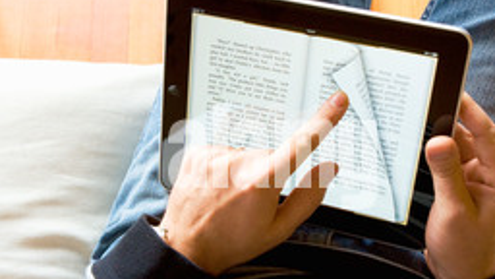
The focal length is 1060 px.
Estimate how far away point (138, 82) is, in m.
1.06
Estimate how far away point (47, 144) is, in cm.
100.4
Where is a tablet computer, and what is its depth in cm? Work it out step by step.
Pixel: (292, 76)
Opposite edges: (169, 37), (451, 130)
Span in the image = sqrt((451 - 169)**2 + (130 - 37)**2) = 297 px
Real span ~ 23.6 cm
Depth = focal length * real span / span in the image = 1060 * 23.6 / 297 = 84.2 cm
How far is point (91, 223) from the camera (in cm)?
99.8
